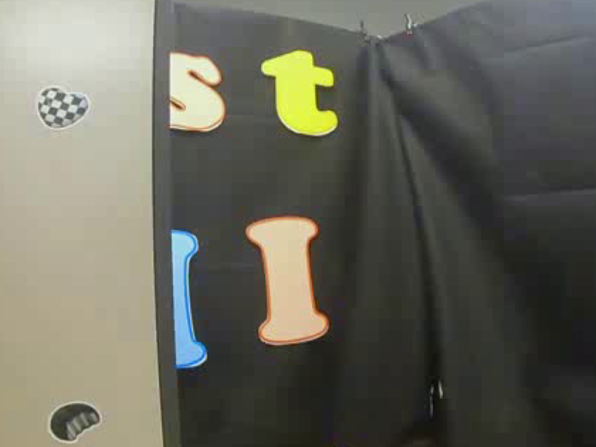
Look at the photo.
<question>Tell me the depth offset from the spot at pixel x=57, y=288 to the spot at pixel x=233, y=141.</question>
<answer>The additional distance from the camera to the spot at pixel x=233, y=141, beyond the spot at pixel x=57, y=288, is 82.9 cm.</answer>
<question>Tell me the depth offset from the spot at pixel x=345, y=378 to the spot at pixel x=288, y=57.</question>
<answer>The additional distance from the camera to the spot at pixel x=288, y=57, beyond the spot at pixel x=345, y=378, is 28.1 cm.</answer>
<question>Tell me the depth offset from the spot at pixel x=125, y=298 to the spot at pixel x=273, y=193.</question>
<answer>The additional distance from the camera to the spot at pixel x=273, y=193, beyond the spot at pixel x=125, y=298, is 81.7 cm.</answer>
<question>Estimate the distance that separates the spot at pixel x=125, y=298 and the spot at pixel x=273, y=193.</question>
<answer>A straight line from the spot at pixel x=125, y=298 to the spot at pixel x=273, y=193 would be 83.6 cm long.</answer>
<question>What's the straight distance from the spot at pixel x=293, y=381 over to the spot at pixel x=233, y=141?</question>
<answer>The Euclidean distance from the spot at pixel x=293, y=381 to the spot at pixel x=233, y=141 measures 70.8 cm.</answer>
